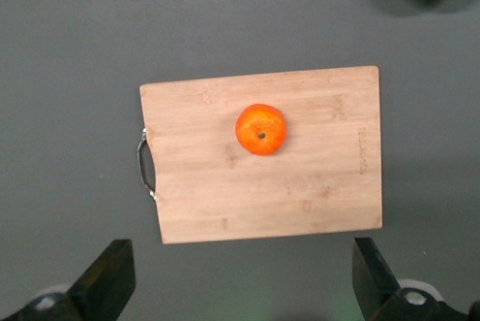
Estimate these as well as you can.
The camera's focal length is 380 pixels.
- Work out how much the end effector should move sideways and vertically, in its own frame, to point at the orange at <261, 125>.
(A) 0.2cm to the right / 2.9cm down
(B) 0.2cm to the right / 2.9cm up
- (B) 0.2cm to the right / 2.9cm up
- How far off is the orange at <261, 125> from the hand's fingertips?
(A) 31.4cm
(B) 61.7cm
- (A) 31.4cm
